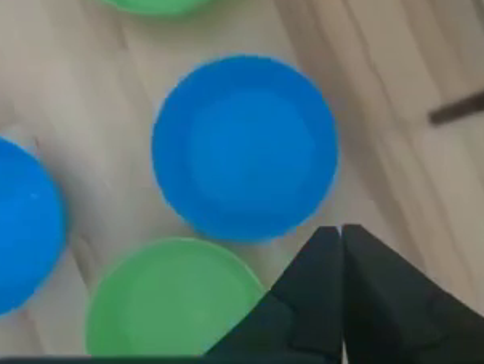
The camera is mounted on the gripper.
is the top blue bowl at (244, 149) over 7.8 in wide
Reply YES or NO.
NO.
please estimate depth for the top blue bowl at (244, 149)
The top blue bowl at (244, 149) sits 37.4 cm from the camera.
